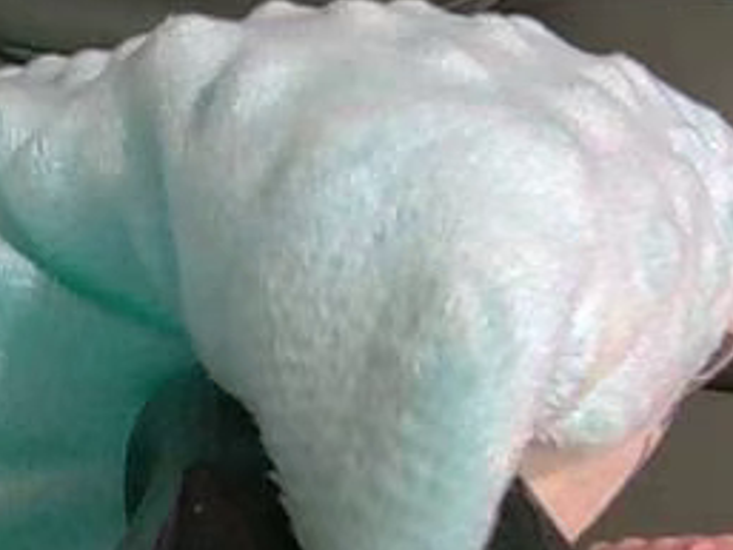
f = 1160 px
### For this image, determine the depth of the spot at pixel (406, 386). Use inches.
It's 2.6 in away.

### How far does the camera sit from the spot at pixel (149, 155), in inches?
I'd say 4.2 in.

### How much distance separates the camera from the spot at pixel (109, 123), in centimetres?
11.3 cm or so.

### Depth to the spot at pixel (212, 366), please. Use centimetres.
Looks like 7.8 cm.

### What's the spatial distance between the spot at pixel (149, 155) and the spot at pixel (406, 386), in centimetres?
It comes to 4.9 cm.

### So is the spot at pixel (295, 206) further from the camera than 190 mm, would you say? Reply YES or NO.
NO

